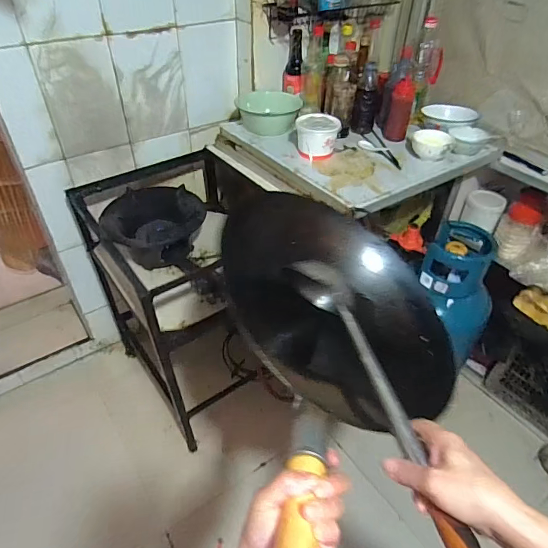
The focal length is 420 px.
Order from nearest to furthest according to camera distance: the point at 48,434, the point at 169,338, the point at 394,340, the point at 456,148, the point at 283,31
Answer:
the point at 394,340 → the point at 169,338 → the point at 456,148 → the point at 283,31 → the point at 48,434

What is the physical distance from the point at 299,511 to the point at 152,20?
1.286m

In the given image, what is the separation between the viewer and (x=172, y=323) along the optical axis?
1.045 meters

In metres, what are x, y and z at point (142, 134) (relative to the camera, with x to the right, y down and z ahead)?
(-0.416, -0.436, 1.326)

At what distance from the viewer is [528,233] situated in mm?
1328

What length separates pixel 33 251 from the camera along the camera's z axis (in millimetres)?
1606

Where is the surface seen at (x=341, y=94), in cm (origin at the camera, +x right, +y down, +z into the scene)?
(19.6, -52.1, 124.5)

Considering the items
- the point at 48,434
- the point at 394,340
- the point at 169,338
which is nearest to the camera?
the point at 394,340

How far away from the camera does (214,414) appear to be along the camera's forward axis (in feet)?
4.699

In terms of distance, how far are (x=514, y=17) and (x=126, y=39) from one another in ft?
3.535

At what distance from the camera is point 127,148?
1.316m

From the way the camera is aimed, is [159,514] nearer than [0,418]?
Yes

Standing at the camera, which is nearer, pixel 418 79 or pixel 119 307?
pixel 418 79

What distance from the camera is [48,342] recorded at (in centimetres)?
163.5

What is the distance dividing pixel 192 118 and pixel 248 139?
25.1cm

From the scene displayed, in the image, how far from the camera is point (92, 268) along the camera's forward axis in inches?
56.99

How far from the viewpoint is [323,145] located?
114.9cm

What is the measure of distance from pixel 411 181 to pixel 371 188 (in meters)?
0.108

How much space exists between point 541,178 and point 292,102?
0.779 metres

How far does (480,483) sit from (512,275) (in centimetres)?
106.9

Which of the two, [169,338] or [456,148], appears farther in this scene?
[456,148]

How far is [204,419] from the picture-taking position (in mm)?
1420

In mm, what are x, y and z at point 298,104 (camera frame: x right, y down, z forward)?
(74, -520, 1305)
